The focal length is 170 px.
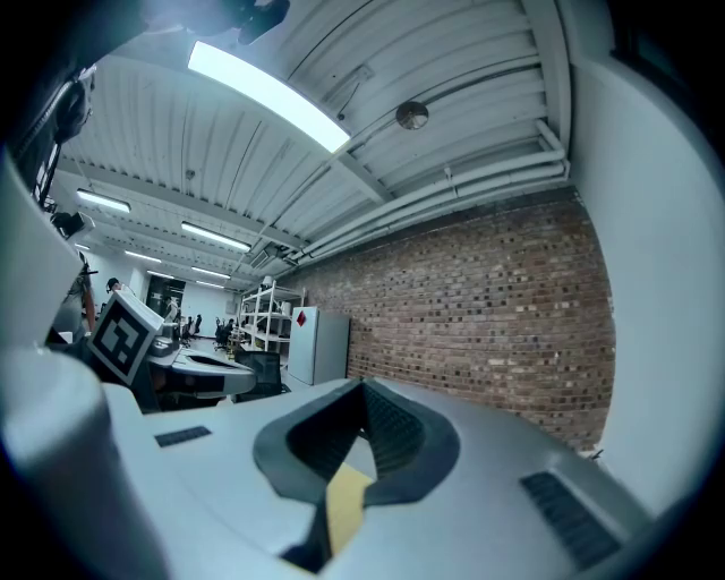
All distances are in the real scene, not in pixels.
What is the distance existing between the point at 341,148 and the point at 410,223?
1079 mm

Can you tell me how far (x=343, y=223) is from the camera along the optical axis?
2.496 m

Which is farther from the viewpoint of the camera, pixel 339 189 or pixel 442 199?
pixel 339 189

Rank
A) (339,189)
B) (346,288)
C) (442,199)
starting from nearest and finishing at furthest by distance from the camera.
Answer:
(442,199), (339,189), (346,288)

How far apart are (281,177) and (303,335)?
177.7cm

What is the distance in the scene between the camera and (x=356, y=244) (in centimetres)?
241.3

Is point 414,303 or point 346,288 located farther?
point 346,288

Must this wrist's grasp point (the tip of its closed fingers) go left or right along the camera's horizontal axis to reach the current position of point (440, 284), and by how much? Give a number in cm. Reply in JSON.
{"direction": "right", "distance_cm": 72.1}

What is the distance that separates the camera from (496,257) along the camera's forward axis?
3.965ft

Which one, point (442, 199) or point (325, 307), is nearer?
point (442, 199)

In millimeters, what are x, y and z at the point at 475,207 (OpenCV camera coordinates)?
(1092, -815, 1397)

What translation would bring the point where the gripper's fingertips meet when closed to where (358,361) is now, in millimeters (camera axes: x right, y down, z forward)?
(-50, 796, 1858)

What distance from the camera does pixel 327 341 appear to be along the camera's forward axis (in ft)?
5.940

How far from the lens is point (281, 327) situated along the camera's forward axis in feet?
11.875

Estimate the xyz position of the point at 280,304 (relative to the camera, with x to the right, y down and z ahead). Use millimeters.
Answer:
(-1535, 238, 2978)

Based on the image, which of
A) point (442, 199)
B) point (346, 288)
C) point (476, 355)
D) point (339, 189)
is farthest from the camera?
point (346, 288)

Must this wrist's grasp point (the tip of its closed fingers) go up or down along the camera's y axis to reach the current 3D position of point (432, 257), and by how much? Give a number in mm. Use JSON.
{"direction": "up", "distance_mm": 388}

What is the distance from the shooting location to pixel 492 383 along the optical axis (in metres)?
1.041

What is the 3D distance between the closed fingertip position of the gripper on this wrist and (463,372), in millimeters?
1512

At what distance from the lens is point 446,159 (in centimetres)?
127.2

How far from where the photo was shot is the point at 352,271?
7.711 feet

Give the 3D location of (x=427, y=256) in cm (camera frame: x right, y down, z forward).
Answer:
(65.2, -35.3, 165.3)

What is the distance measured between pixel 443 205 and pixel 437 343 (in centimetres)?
128.5

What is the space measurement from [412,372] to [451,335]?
50.5 cm

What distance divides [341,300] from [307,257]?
1023mm

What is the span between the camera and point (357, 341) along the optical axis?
2043 mm

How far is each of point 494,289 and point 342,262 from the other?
1980mm
